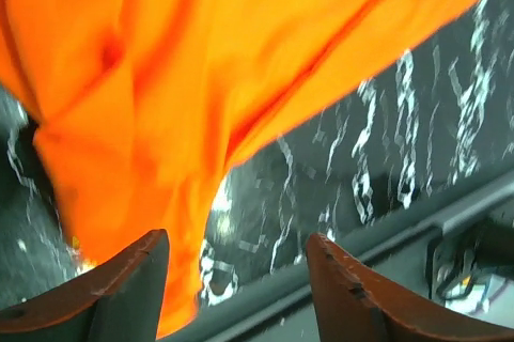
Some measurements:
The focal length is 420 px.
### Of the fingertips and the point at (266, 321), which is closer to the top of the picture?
the fingertips

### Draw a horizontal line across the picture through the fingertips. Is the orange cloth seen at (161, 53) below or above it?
above

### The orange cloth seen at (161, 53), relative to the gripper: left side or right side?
left

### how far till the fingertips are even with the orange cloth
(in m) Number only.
0.113

